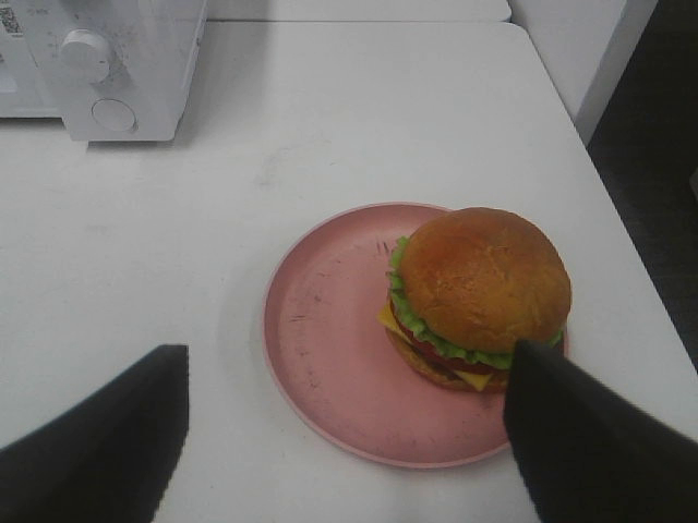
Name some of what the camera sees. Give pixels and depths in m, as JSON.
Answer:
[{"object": "burger", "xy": [480, 295], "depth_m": 0.299}]

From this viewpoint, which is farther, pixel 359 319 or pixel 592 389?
pixel 359 319

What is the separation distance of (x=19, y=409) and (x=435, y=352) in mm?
269

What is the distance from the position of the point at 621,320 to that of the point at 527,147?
19.9 cm

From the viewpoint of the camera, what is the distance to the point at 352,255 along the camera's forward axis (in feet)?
1.406

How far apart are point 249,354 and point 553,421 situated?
0.304m

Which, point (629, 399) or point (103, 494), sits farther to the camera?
point (629, 399)

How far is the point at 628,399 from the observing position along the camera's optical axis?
36.5 cm

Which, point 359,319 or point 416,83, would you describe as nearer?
point 359,319

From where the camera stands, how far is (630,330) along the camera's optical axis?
40.0cm

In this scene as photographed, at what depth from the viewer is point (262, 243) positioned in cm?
44.6

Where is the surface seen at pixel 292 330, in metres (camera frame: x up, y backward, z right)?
(-0.064, -0.383, -0.039)

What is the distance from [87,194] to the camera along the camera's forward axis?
0.479 meters

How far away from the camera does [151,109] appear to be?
0.478 meters

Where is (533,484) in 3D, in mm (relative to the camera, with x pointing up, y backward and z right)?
(-48, -108, 36)

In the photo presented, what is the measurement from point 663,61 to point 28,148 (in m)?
2.163

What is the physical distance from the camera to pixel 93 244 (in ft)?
1.454

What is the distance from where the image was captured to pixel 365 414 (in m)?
0.347
